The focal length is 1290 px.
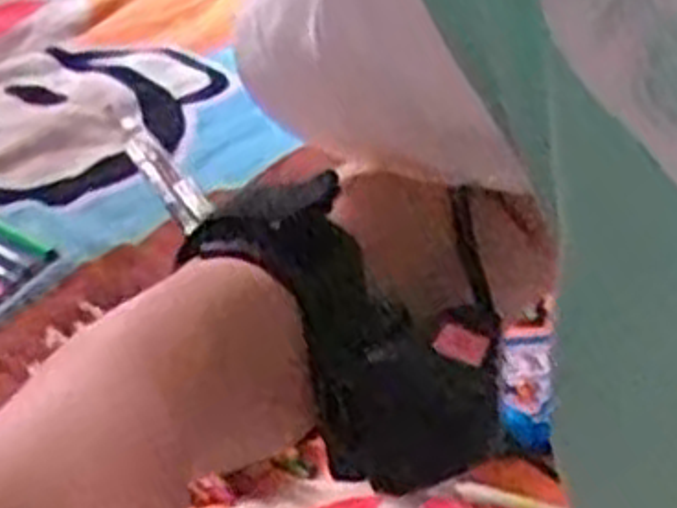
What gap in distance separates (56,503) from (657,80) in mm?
153

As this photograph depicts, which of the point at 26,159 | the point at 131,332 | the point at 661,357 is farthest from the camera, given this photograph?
the point at 26,159

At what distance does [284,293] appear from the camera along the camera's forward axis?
1.017ft

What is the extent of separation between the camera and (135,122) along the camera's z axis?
1.13 metres

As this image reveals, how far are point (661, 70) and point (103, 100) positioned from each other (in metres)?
0.93

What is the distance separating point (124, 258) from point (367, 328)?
66.5 centimetres

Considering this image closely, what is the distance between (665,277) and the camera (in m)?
0.30

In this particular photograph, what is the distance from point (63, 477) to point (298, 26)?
17.2cm

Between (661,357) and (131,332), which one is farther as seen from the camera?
(661,357)

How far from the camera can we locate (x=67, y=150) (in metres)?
1.10

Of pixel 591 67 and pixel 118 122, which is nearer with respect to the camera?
pixel 591 67

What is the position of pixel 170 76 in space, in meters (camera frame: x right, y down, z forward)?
(-0.161, -0.170, 1.220)

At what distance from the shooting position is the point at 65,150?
43.09 inches

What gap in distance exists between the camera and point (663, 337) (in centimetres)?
30.0

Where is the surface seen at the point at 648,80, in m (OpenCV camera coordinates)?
(0.067, -0.038, 0.279)

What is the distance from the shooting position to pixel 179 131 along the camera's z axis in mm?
1121

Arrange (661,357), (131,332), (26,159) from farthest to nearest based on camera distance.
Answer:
(26,159) → (661,357) → (131,332)

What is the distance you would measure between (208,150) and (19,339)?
302 mm

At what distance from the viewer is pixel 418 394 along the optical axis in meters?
0.31

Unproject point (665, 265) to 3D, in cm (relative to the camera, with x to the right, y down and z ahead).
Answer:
(7.4, 0.3, 29.5)

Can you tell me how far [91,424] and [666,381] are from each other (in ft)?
0.45

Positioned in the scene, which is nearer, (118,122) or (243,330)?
(243,330)

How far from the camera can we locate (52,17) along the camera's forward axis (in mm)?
1276
